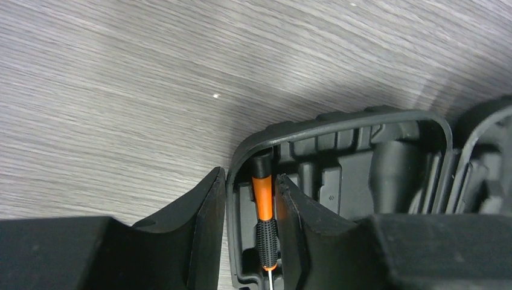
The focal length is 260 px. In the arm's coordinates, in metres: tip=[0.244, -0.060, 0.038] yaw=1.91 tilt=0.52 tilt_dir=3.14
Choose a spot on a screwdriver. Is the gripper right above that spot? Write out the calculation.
Screwdriver: pixel (262, 159)
Going straight down, the gripper lands at: (249, 175)
Error right in the image ≈ 0.007 m
Error up in the image ≈ 0.010 m
Image right, in the arm's axes = (cos(yaw), sin(yaw)) = (cos(1.91), sin(1.91)) = (-0.333, 0.943)
Image up, in the arm's axes = (-sin(yaw), cos(yaw)) = (-0.943, -0.333)
Move = error right × image right + error up × image up = 0.007 × (-0.333, 0.943) + 0.010 × (-0.943, -0.333) = (-0.012, 0.003) m
New position = tip + move = (0.244, -0.060) + (-0.012, 0.003) = (0.232, -0.057) m
Distance to move = √((-0.012)² + 0.003²) = 0.012 m
Lined up (within 0.02 m)? 0.012 < 0.02, so yes
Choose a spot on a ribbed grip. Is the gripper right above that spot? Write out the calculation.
Ribbed grip: pixel (267, 226)
Going straight down, the gripper lands at: (249, 175)
Error right in the image ≈ 0.010 m
Error up in the image ≈ -0.034 m
Image right, in the arm's axes = (cos(yaw), sin(yaw)) = (cos(1.91), sin(1.91)) = (-0.333, 0.943)
Image up, in the arm's axes = (-sin(yaw), cos(yaw)) = (-0.943, -0.333)
Move = error right × image right + error up × image up = 0.010 × (-0.333, 0.943) + (-0.034) × (-0.943, -0.333) = (0.029, 0.021) m
New position = tip + move = (0.244, -0.060) + (0.029, 0.021) = (0.273, -0.039) m
Distance to move = √(0.029² + 0.021²) = 0.036 m
Lined up (within 0.02 m)? 0.036 ≥ 0.02, so no
